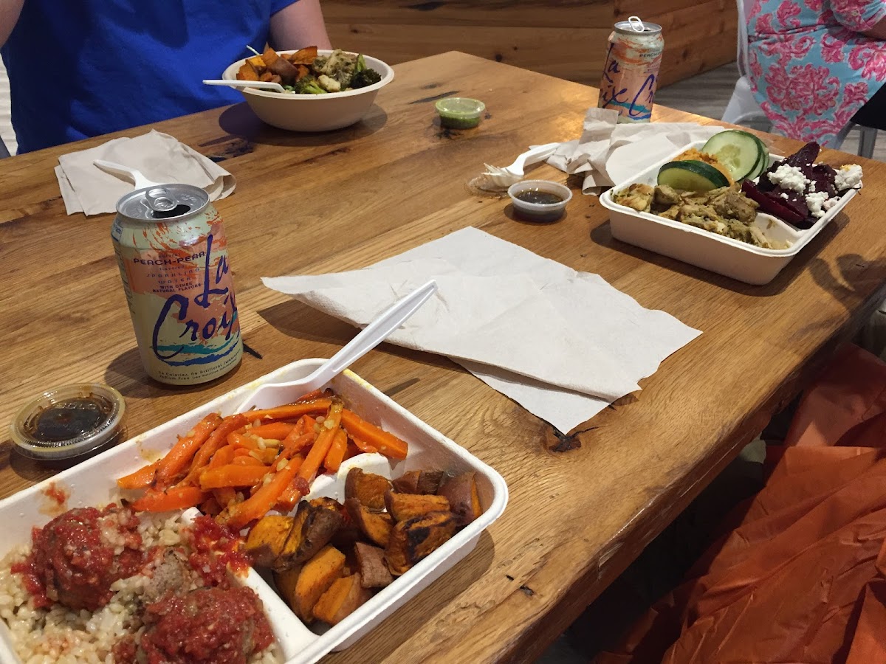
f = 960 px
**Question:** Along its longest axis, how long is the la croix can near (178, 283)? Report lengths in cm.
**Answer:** ~11.1cm

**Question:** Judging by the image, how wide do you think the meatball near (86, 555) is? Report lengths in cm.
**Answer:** ~4.4cm

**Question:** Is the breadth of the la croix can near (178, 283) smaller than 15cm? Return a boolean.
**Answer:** true

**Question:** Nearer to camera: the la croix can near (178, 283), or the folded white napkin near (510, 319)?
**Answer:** the la croix can

